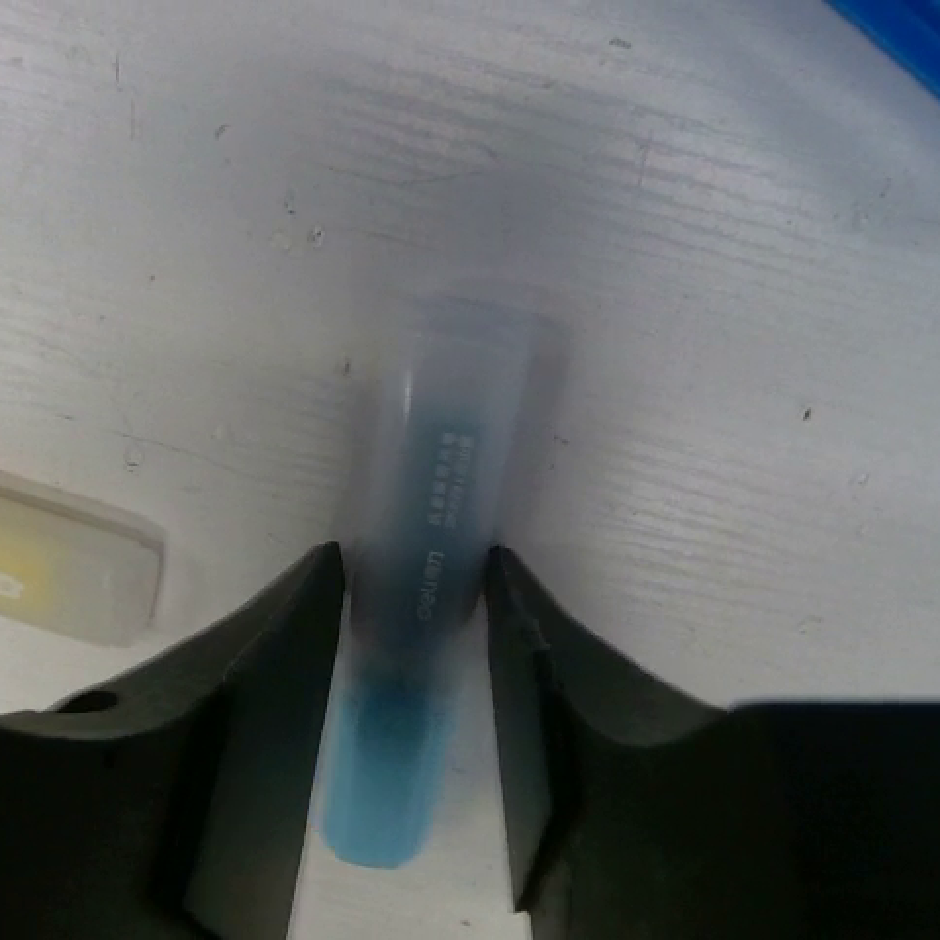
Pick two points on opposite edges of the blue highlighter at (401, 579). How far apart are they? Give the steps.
Actual size ≈ 2.4 cm
Endpoints: (352, 570), (477, 595)
Size in the image = sqrt((477 - 352)^2 + (595 - 570)^2) = 127 px
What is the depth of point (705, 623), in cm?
15.0
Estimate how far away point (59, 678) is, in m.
0.169
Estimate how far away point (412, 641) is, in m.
0.147
